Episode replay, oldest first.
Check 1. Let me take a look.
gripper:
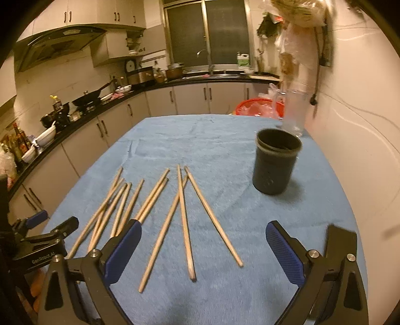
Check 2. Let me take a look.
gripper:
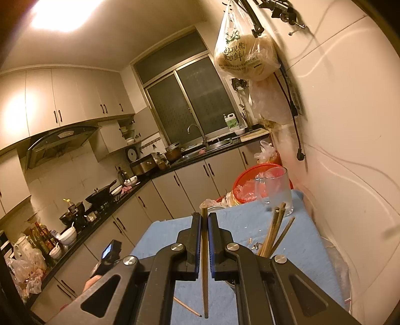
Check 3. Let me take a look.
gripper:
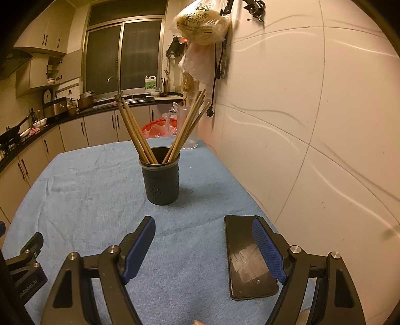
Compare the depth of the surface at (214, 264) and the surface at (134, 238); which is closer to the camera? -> the surface at (134, 238)
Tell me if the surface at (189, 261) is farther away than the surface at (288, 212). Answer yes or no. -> no
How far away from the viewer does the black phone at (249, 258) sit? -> roughly 21.2 centimeters
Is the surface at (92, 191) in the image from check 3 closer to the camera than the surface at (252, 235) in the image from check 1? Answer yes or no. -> no
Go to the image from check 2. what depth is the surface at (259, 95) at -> roughly 55.6 centimeters
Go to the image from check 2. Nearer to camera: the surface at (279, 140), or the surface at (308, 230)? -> the surface at (308, 230)
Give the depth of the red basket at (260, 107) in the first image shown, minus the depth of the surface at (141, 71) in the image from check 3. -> -89.2 centimeters
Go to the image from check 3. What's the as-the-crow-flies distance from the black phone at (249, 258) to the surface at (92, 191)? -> roughly 38.1 centimeters
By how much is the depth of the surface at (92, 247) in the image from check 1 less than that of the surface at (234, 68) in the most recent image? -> 29.2 centimeters
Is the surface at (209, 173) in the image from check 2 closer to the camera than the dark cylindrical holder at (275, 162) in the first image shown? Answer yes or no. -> no
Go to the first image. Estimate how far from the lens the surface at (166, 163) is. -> roughly 36.5 centimeters
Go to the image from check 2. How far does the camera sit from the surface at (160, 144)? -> roughly 218.9 centimeters
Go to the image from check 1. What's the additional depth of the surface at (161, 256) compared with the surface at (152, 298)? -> roughly 4.8 centimeters
